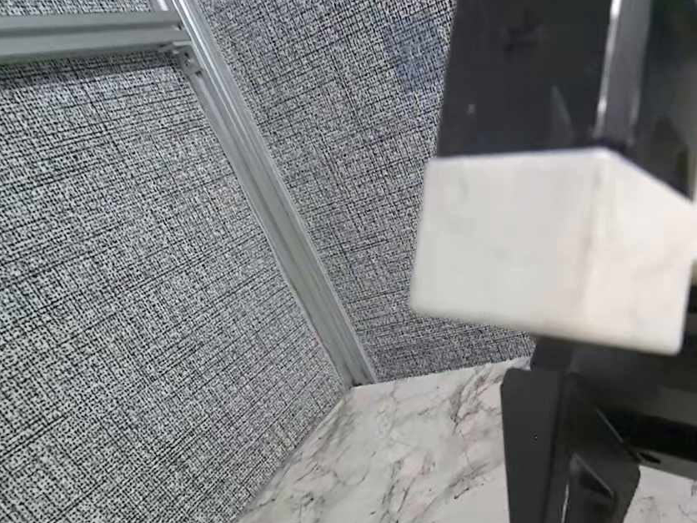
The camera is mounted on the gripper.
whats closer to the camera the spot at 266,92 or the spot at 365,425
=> the spot at 365,425
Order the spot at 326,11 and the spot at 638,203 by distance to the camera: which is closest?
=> the spot at 638,203
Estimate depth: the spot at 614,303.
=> about 0.059m
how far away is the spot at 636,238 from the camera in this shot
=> about 0.058m
